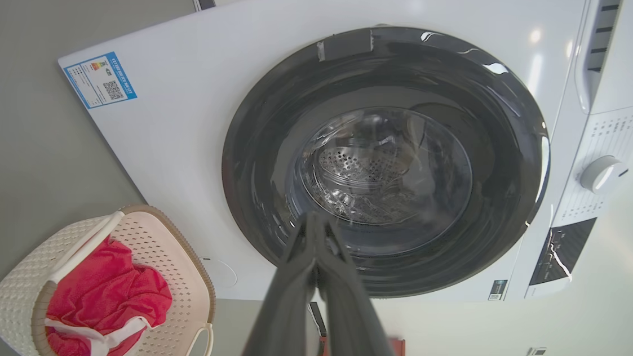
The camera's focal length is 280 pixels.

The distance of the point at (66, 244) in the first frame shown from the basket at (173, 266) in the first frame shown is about 19.5 cm.
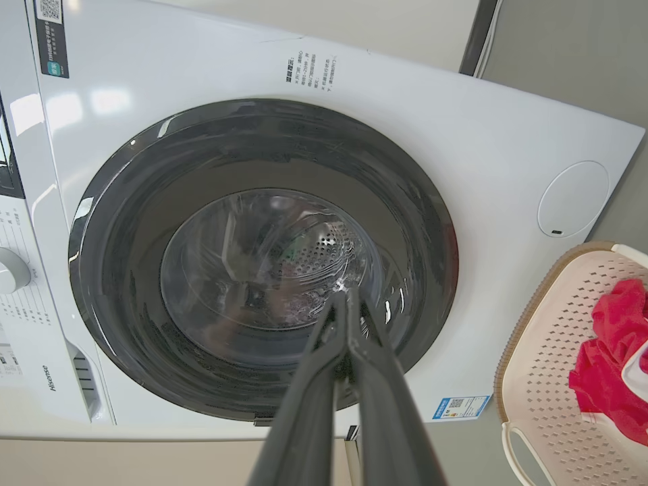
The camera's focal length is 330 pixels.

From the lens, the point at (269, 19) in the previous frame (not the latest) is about 36.0 cm away.
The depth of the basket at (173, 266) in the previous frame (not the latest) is 55.4 cm.
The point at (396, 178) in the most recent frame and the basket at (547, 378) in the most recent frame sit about 39.8 cm from each other.
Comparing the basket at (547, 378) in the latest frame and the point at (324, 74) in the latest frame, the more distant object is the basket at (547, 378) in the latest frame.
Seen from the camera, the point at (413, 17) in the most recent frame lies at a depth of 87.8 cm.
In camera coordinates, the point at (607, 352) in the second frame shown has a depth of 40.8 cm.
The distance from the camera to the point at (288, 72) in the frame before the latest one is 37.6 cm.
